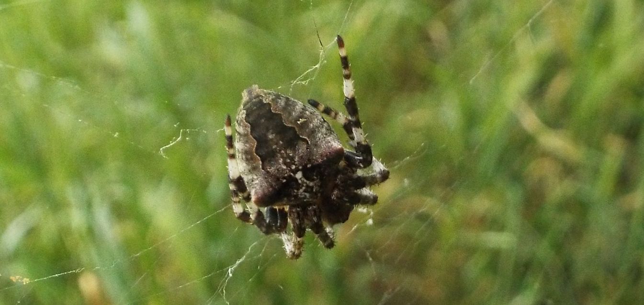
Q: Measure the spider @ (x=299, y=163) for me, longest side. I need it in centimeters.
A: About 2.5 cm.
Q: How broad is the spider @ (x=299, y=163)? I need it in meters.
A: About 0.017 m.
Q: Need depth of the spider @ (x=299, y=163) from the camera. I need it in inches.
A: About 3.0 in.
